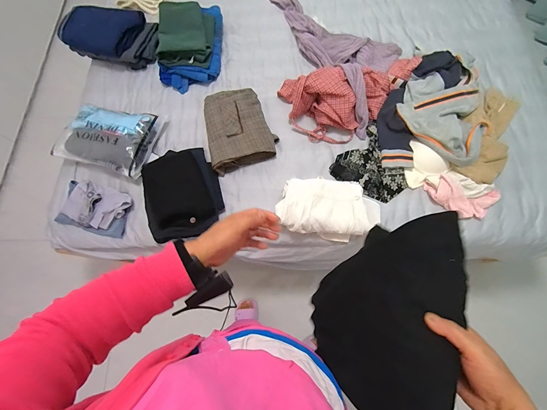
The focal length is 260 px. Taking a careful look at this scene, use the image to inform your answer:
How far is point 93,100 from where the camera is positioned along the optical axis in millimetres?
1006

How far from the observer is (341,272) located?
0.471 metres

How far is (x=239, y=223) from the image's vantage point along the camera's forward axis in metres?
0.390

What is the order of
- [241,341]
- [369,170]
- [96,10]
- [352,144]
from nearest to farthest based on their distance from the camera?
1. [241,341]
2. [369,170]
3. [352,144]
4. [96,10]

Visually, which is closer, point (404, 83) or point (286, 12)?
point (404, 83)

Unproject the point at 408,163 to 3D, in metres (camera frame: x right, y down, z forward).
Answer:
(0.428, -0.133, 0.817)

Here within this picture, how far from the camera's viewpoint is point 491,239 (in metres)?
0.781

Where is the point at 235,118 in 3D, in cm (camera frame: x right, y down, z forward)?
(-13.0, -29.1, 86.7)

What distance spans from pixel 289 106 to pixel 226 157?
0.320m

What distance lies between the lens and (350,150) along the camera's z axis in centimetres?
87.1

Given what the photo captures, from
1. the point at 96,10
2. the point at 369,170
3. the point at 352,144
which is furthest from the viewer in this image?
the point at 96,10

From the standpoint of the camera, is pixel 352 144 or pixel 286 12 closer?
pixel 352 144

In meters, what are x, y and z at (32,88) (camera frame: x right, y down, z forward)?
(-1.517, -0.733, 1.615)

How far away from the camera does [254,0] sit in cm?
114.6

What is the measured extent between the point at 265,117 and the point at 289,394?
32.30 inches

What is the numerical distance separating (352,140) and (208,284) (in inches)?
28.14

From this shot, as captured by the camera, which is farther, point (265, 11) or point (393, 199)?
point (265, 11)

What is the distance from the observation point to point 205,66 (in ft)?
3.239

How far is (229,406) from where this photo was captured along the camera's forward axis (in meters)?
0.232

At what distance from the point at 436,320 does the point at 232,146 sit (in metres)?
0.705

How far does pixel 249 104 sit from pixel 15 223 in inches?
72.61

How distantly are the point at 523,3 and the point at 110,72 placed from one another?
8.424 feet

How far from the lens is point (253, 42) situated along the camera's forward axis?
1062 mm
